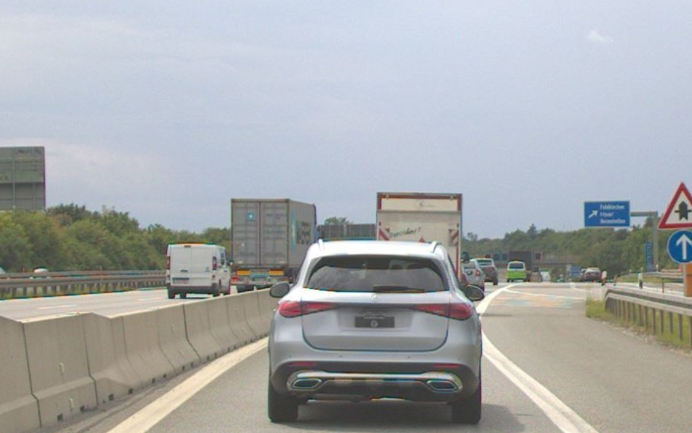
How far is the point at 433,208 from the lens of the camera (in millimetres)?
69405

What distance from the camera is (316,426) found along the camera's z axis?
23.0 meters

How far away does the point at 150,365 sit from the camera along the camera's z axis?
1168 inches

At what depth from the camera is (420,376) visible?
73.9 ft

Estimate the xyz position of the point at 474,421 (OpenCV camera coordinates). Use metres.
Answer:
(1.09, 1.73, 23.15)

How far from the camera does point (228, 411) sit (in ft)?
82.6

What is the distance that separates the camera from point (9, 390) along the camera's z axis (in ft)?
68.8

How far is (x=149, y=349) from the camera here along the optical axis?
99.1ft

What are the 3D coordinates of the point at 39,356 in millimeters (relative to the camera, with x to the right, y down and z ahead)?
(-2528, 1145, 22618)

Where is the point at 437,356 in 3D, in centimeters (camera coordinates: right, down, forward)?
(76, 115, 2252)

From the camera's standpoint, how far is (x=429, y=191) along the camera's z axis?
227 feet

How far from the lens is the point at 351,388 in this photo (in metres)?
22.6
